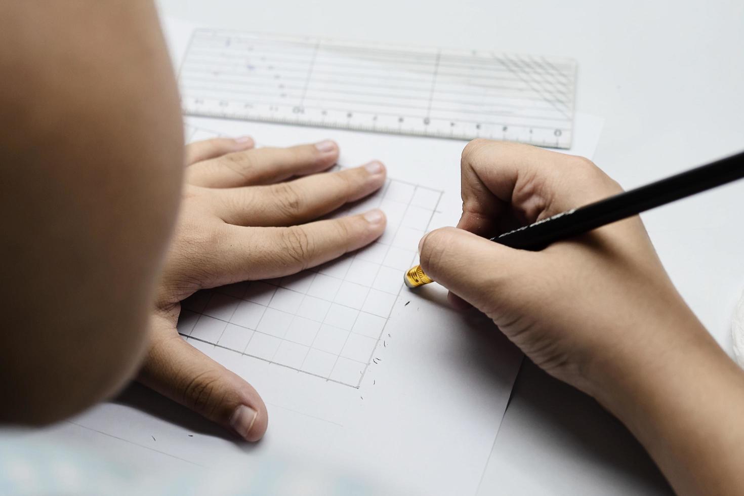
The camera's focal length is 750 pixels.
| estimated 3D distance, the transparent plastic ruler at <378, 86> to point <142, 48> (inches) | 6.2 |
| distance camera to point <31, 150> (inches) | 5.5 |
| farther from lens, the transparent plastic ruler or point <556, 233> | transparent plastic ruler |
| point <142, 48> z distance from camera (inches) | 5.9 |
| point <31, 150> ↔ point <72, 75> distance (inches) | 0.6 |
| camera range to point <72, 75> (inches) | 5.5 |
